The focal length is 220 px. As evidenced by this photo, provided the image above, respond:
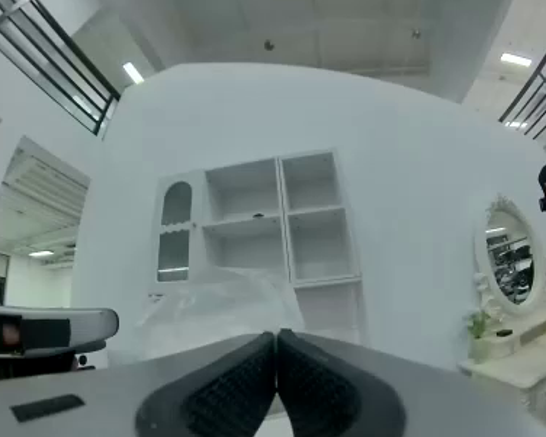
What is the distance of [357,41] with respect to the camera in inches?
122.24

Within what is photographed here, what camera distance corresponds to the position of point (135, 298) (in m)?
1.20

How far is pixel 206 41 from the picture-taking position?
3095 millimetres

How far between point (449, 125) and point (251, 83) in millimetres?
1578

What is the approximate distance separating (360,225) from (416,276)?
0.39 meters

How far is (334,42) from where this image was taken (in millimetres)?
3170

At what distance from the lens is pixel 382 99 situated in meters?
1.40

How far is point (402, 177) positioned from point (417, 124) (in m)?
0.49

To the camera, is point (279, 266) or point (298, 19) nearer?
point (279, 266)

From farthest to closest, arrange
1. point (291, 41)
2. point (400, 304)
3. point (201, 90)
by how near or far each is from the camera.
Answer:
point (291, 41)
point (201, 90)
point (400, 304)

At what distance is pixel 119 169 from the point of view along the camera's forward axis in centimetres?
163.0

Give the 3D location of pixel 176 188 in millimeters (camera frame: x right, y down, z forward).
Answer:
(-514, -162, 1113)

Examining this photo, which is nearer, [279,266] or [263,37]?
[279,266]

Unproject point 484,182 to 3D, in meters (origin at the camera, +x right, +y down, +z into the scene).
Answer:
(1.333, -0.235, 1.041)

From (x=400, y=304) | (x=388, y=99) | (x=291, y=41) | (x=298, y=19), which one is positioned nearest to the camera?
(x=400, y=304)

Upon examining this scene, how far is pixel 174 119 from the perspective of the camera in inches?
66.64

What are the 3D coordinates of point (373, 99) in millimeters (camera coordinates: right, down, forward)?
(736, -882, 1408)

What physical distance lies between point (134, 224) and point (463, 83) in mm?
5209

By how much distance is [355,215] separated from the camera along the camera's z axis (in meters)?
1.14

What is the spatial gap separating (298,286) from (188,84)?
2098 millimetres

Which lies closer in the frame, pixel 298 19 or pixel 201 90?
pixel 201 90

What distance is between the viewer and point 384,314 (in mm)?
934

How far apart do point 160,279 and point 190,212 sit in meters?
0.35
